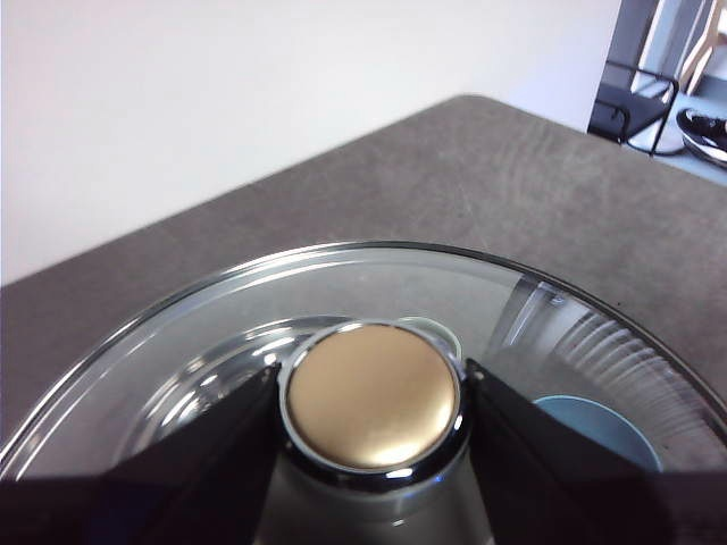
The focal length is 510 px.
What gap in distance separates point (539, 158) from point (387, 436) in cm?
85.9

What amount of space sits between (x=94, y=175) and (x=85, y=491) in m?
0.706

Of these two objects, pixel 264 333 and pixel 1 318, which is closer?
pixel 264 333

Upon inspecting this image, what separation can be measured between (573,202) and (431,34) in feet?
1.387

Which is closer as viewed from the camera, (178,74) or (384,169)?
(178,74)

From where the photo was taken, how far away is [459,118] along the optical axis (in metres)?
1.005

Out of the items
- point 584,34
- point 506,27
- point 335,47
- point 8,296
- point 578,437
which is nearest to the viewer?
point 578,437

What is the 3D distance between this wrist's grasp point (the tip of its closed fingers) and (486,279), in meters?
0.079

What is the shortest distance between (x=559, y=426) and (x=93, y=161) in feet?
2.299

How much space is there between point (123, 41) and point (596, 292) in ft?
2.087

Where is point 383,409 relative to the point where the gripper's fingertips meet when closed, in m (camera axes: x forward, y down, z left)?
(-0.031, 0.000, -0.002)

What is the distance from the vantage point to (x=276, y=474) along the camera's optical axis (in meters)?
0.111

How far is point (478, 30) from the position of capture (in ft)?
3.397

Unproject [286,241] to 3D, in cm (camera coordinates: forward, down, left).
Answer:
(71.4, -4.4, 11.8)

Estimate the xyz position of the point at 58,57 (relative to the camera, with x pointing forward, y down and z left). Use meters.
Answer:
(0.570, -0.238, 0.345)

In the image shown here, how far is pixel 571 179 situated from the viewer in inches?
32.41

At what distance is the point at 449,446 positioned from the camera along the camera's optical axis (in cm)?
9.8

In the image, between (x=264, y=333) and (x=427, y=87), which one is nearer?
(x=264, y=333)

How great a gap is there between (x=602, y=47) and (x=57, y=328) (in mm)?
1508

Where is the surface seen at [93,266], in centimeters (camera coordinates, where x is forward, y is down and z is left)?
(68.3, -0.9, 36.7)

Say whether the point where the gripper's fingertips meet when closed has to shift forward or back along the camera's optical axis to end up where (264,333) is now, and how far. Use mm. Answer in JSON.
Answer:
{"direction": "forward", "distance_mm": 53}

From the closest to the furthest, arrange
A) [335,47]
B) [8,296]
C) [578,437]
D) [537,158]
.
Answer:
[578,437], [8,296], [335,47], [537,158]

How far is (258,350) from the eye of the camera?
0.593 feet

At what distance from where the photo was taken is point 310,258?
203 mm

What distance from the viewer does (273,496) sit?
0.110 meters

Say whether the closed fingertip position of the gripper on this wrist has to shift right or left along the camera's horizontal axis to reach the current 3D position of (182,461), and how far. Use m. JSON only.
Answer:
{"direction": "left", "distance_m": 0.030}

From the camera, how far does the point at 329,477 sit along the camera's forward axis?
94 mm
